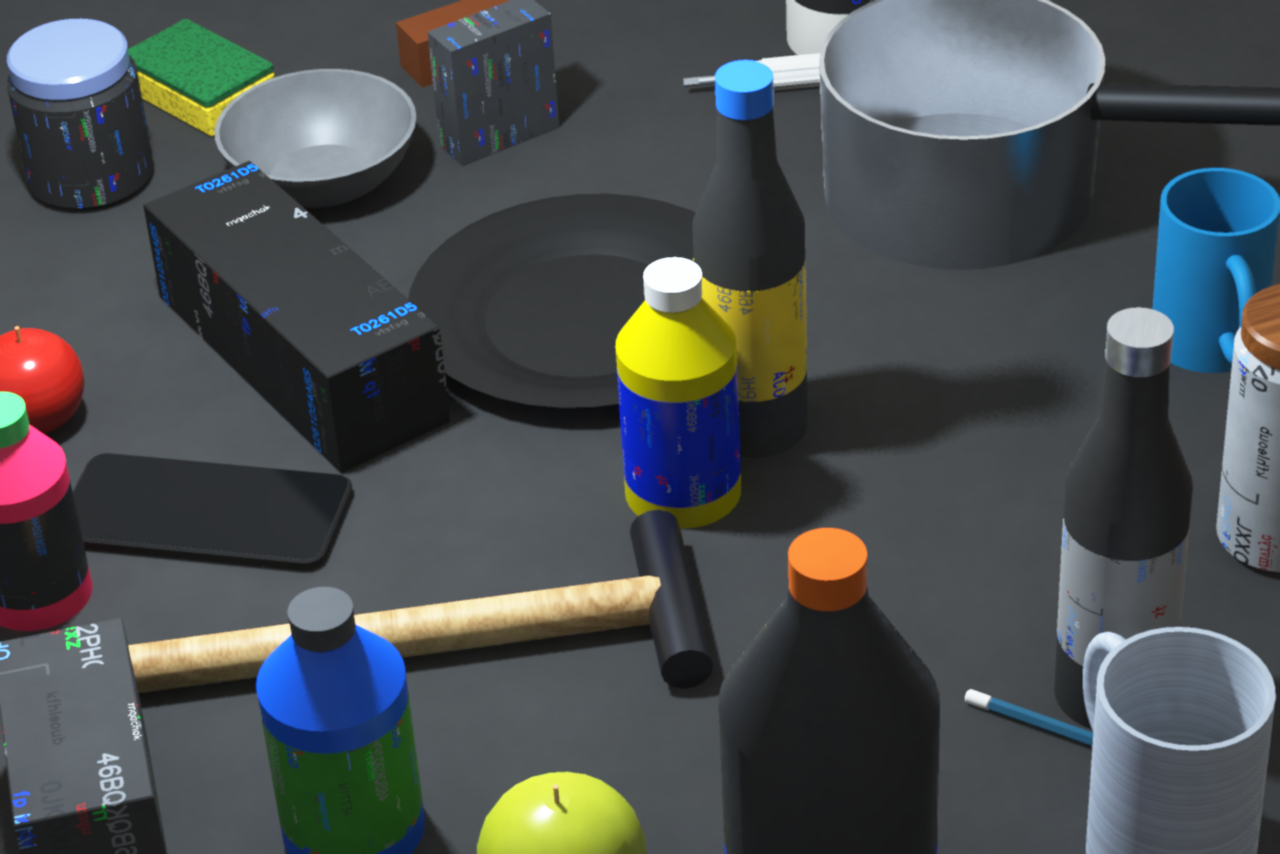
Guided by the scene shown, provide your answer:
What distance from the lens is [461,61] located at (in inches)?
74.21

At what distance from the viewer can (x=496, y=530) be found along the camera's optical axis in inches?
65.28

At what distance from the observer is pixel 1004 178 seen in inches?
70.09

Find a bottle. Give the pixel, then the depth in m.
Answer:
(340, 734), 1.404 m

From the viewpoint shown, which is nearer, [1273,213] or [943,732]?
[943,732]

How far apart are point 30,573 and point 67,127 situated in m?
0.381

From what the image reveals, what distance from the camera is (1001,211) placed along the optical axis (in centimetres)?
179.6

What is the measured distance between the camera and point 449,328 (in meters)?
1.780

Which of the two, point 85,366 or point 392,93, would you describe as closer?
point 85,366

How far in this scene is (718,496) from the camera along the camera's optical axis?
1.646 meters

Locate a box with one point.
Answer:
(298, 315)

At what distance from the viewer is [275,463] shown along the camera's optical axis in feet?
5.613

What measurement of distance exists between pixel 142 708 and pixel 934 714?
1.699 ft

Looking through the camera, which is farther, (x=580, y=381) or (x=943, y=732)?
(x=580, y=381)

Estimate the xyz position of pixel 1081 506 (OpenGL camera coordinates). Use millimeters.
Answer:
(208, -37, -1441)

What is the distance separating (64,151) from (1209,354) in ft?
2.307

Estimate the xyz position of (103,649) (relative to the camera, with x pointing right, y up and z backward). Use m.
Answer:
(-0.261, -0.108, -1.491)

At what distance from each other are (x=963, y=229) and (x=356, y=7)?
0.506 meters

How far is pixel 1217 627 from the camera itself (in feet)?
5.162
